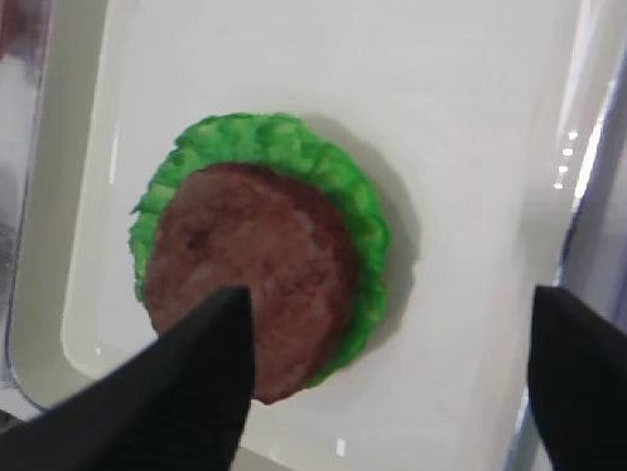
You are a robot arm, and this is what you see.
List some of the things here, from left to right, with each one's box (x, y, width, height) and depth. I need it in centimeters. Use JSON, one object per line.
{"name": "green toy lettuce", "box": [129, 114, 261, 274], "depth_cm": 25.0}
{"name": "dark brown object", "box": [144, 163, 213, 241], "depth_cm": 22.6}

